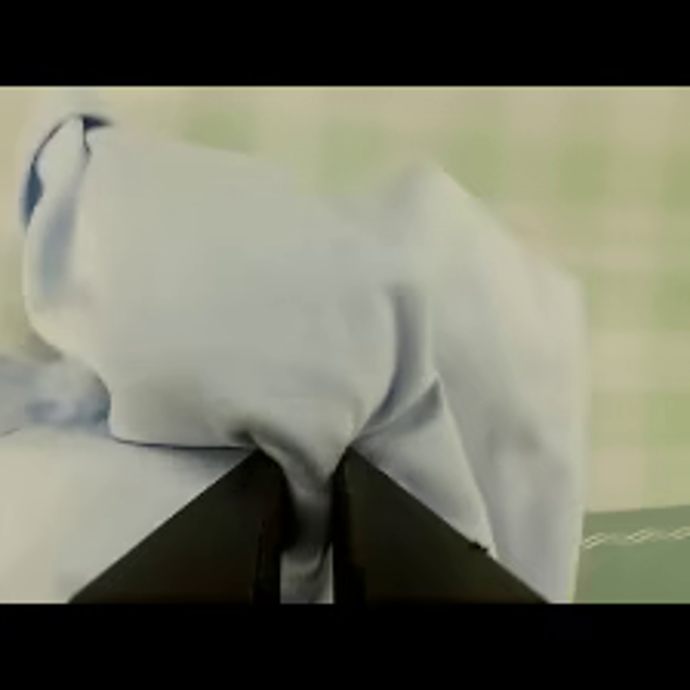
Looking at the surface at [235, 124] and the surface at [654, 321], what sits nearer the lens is the surface at [235, 124].
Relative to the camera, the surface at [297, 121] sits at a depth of 16.9 in.
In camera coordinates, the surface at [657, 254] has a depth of 19.4 in.
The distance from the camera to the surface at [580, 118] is 19.0 in.
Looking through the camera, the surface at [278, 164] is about 16.7 in away.
